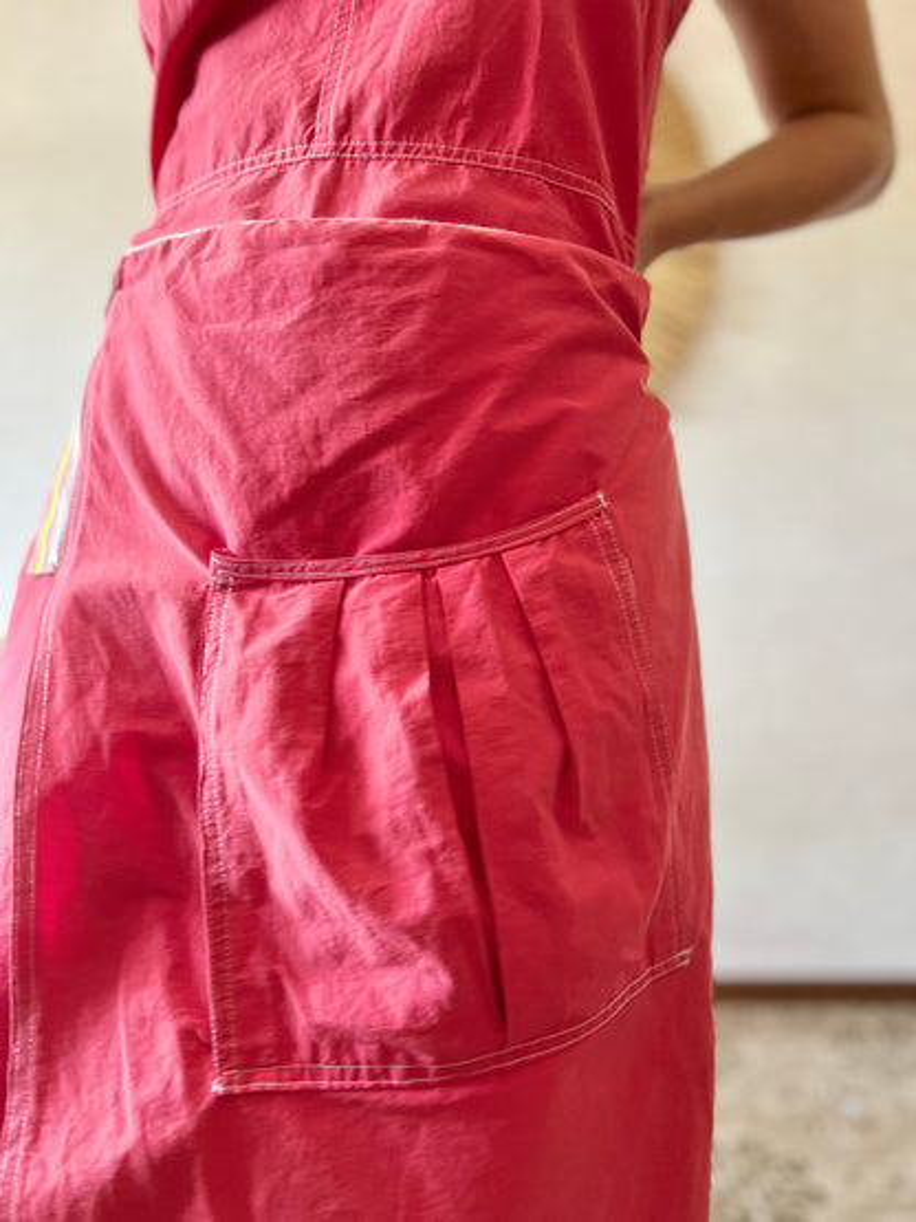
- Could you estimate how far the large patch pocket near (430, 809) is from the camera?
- 87.9 centimetres
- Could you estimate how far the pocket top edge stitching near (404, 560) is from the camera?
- 91.4 centimetres
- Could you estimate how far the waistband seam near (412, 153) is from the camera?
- 95.0 centimetres
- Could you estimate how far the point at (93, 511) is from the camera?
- 97.2 centimetres
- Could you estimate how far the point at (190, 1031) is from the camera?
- 88.7 centimetres
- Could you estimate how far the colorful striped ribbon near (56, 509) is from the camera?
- 101.6 centimetres
